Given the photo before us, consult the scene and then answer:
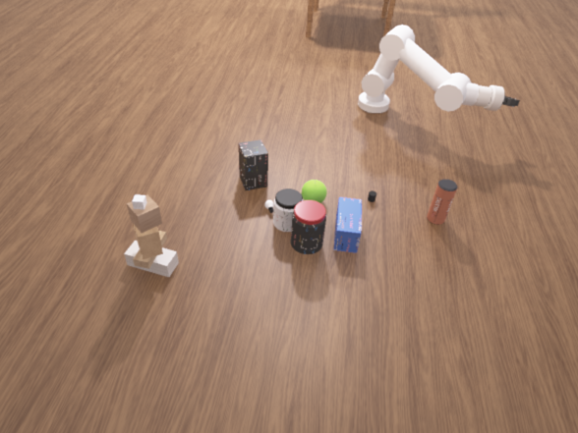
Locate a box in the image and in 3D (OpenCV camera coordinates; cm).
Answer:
(348, 225), at (15.7, 2.3, 122.8)

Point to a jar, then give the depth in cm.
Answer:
[285,208], 124.5 cm

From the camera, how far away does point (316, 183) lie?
4.474 feet

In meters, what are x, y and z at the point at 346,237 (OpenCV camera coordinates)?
(0.151, 0.054, 1.224)

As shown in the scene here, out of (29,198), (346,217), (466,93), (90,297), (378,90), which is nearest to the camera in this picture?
(90,297)

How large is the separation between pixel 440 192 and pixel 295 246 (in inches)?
16.92

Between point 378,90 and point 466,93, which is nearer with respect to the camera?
point 466,93

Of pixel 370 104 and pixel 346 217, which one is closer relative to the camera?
pixel 346 217

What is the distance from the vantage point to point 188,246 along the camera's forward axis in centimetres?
124.6

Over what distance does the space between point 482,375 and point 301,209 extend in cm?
56.1

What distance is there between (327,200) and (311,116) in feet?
1.612

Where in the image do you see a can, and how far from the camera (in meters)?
(441, 201), 1.298 meters

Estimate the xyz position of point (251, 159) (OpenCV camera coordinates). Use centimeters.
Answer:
(-11.0, -16.6, 135.7)

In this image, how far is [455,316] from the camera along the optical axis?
1.122 metres

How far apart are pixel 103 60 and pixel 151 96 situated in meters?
0.405

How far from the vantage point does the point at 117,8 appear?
2496 mm

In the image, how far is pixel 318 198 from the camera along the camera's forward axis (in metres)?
1.357

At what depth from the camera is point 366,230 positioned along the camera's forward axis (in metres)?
1.328

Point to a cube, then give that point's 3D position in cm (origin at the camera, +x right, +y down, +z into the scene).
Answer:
(145, 215), at (-32.3, -0.2, 105.2)

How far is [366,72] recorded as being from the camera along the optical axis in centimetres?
207.7

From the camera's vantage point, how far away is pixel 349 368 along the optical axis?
100.7cm
